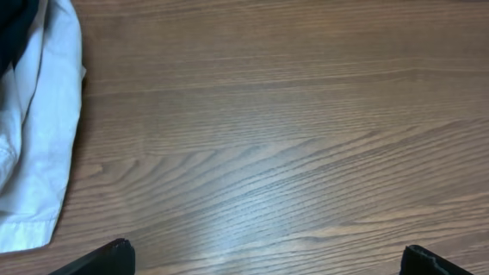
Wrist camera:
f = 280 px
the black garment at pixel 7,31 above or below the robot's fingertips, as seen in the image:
above
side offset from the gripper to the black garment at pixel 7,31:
left by 223 mm
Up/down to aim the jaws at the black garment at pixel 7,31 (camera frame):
up
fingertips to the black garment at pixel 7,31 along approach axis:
189 mm
